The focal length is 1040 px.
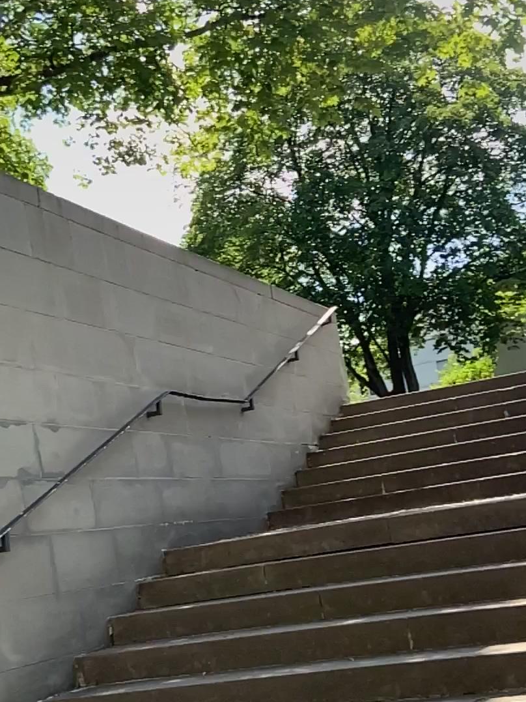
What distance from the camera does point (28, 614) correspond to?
473cm

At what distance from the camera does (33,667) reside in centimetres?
463

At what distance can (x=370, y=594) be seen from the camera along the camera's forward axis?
4883 millimetres

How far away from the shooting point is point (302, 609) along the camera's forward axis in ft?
16.1
